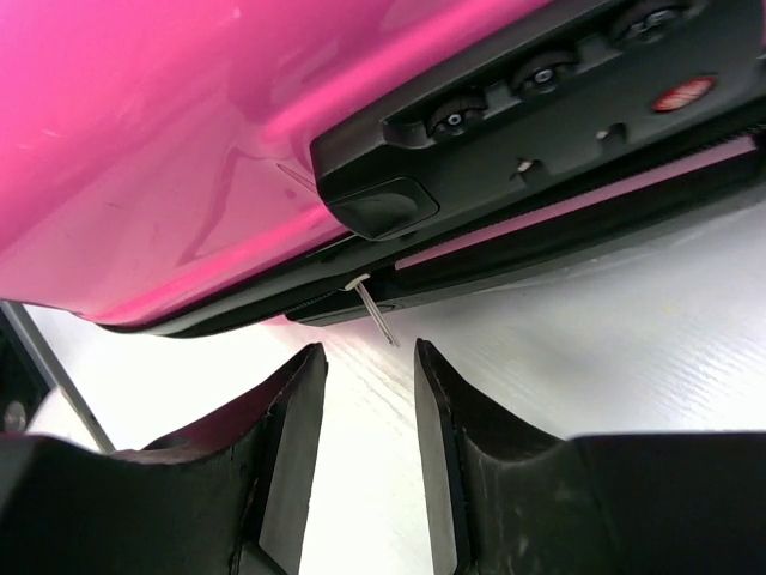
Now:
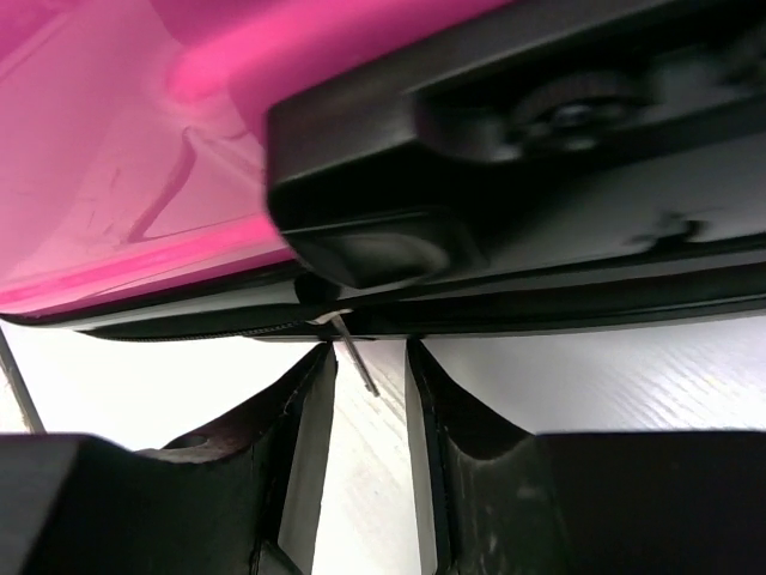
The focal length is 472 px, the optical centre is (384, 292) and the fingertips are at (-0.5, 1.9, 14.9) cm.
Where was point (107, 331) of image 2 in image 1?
[186, 331]
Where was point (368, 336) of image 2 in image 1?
[386, 302]
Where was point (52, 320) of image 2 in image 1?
[146, 326]
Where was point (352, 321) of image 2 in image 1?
[371, 290]
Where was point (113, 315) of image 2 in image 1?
[190, 314]
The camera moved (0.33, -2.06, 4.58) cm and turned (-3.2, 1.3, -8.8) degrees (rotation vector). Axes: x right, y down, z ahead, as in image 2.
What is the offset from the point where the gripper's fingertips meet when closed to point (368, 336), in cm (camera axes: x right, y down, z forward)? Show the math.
Same point in image 1: (386, 302)
Lens distortion: small
Corrected for the turn = (386, 302) rotated by (3.2, -1.3, 8.8) degrees = (376, 275)
Disparity in y = 275 − 336 = -61 px
Pixels from centre = 275 − 292 = -17 px
Depth = (focal length × move down − pixels from centre × move ahead) / disparity = (472 × (-2.06) − (-17) × 4.58) / (-61) = (-972.32 − (-77.86)) / (-61) = -894.46 / (-61) = 14.7 cm
Right of the camera = (x − centre x) × depth / focal length = (368 − 384) × 14.7 / 472 = -0.5 cm
Down from the camera = (y − centre y) × depth / focal length = (336 − 292) × 14.7 / 472 = 1.4 cm
From the fingertips = (right, down, depth) − fingertips = (-0.5, 1.4, 14.7) − (-0.5, 1.9, 14.9) = (0.0, -0.5, -0.2) cm
If I closed now, would that point be between the fingertips? yes
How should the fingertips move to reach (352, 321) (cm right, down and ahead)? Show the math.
Same point in image 1: (371, 290)
Lens distortion: small
Corrected for the turn = (371, 290) rotated by (3.2, -1.3, 8.8) degrees = (363, 261)
Disparity in y = 261 − 321 = -60 px
Pixels from centre = 261 − 292 = -31 px
Depth = (focal length × move down − pixels from centre × move ahead) / disparity = (472 × (-2.06) − (-31) × 4.58) / (-60) = (-972.32 − (-141.98)) / (-60) = -830.34 / (-60) = 13.8 cm
Right of the camera = (x − centre x) × depth / focal length = (352 − 384) × 13.8 / 472 = -0.9 cm
Down from the camera = (y − centre y) × depth / focal length = (321 − 292) × 13.8 / 472 = 0.8 cm
From the fingertips = (right, down, depth) − fingertips = (-0.9, 0.8, 13.8) − (-0.5, 1.9, 14.9) = (-0.4, -1.1, -1.1) cm
If I closed now, would that point be between the fingertips? maybe
